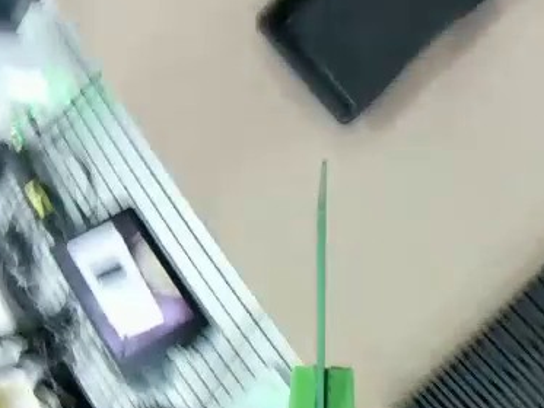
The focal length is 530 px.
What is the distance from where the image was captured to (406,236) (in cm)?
43.7

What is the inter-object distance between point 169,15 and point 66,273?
391 mm

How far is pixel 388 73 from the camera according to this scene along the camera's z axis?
1.433 feet

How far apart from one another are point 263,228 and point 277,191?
0.04m

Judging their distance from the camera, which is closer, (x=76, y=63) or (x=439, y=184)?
(x=439, y=184)

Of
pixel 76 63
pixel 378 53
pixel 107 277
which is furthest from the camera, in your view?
pixel 76 63

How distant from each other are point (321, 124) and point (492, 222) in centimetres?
17.7

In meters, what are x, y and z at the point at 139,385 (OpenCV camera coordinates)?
(-0.229, 0.302, 0.827)

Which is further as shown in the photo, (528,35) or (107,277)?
(107,277)

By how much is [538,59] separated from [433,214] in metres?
0.16

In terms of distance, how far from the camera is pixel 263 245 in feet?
1.69

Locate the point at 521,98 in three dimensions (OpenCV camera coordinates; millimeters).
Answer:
(196, -88, 379)

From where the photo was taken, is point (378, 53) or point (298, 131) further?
point (298, 131)

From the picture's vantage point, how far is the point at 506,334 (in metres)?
0.37

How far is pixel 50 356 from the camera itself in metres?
0.95

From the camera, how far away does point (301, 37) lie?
479 mm

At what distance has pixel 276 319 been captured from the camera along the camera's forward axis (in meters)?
0.51

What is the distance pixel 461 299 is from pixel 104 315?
1.624ft

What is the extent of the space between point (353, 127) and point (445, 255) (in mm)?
138

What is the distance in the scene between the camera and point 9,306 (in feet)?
3.23

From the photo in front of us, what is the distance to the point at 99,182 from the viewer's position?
33.46 inches

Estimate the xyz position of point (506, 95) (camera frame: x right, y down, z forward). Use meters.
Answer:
(0.186, -0.091, 0.385)

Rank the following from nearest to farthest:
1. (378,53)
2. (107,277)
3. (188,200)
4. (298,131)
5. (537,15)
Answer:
(537,15)
(378,53)
(298,131)
(188,200)
(107,277)
